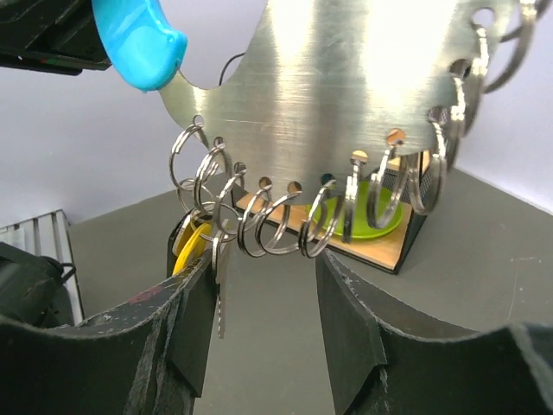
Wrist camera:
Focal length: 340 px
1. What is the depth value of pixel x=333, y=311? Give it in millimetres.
109 mm
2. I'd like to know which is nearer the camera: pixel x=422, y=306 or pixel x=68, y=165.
Pixel x=422, y=306
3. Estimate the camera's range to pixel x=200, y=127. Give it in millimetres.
116 mm
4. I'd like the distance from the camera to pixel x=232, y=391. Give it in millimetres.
361 mm
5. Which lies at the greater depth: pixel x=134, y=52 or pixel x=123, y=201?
Pixel x=123, y=201
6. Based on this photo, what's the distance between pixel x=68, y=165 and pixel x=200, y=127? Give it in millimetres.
595 mm
